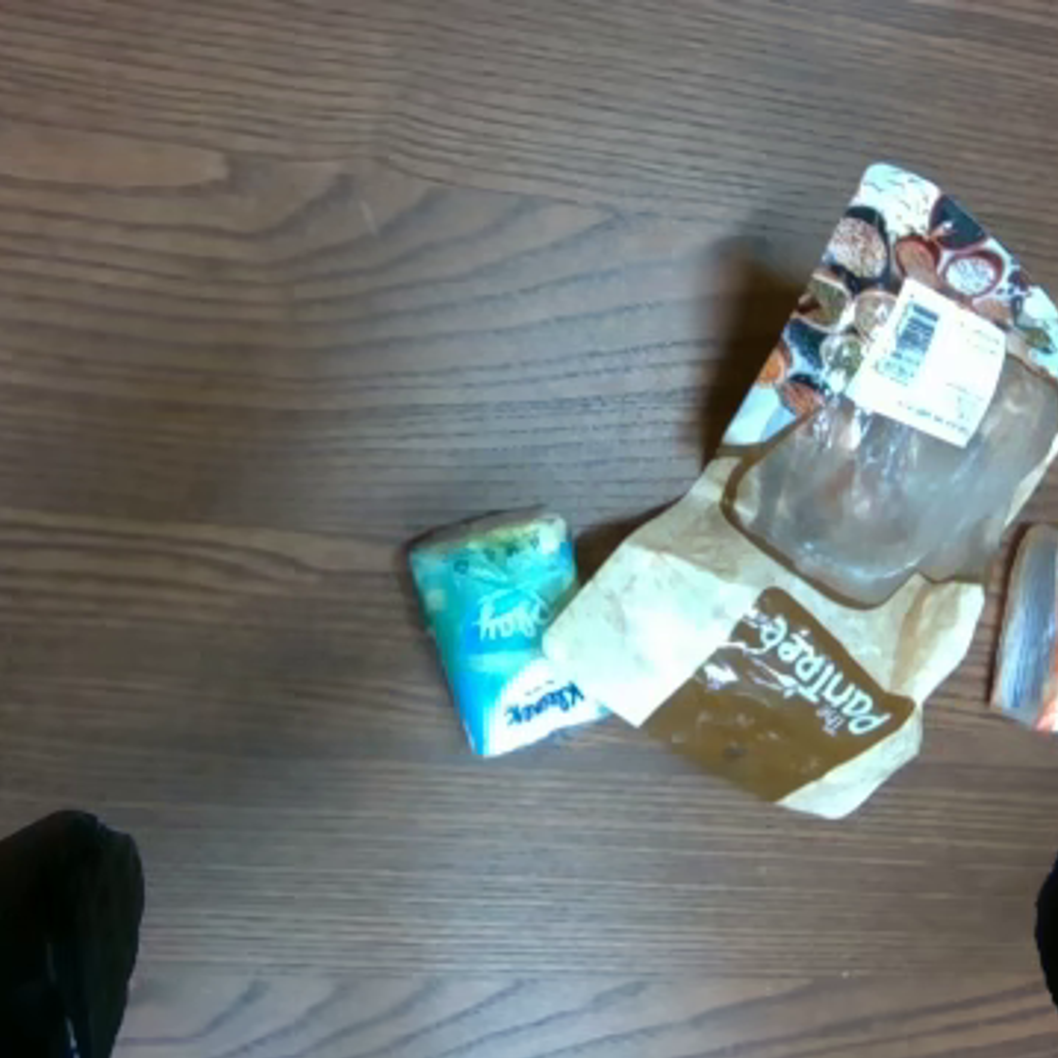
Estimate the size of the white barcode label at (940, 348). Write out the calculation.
Physical span ~ 3.8 cm
Edges: (905, 421), (961, 308)
Apparent span = sqrt((961 - 905)**2 + (421 - 308)**2) = 126 px
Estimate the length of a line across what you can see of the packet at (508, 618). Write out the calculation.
Physical span ~ 7.5 cm
Edges: (481, 521), (541, 736)
Apparent span = sqrt((541 - 481)**2 + (736 - 521)**2) = 223 px
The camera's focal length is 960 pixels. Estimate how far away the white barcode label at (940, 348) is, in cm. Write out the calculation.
Depth = focal length * physical span / apparent span = 960 * 3.8 / 126 = 29.0 cm
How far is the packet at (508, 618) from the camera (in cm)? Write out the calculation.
Depth = focal length * physical span / apparent span = 960 * 7.5 / 223 = 32.3 cm
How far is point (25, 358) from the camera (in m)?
0.306
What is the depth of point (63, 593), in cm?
31.5
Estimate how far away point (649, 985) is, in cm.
36.7
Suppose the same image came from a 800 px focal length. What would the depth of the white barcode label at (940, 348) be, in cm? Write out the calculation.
Depth = focal length * physical span / apparent span = 800 * 3.8 / 126 = 24.1 cm
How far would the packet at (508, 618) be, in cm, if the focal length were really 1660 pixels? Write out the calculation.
Depth = focal length * physical span / apparent span = 1660 * 7.5 / 223 = 55.8 cm
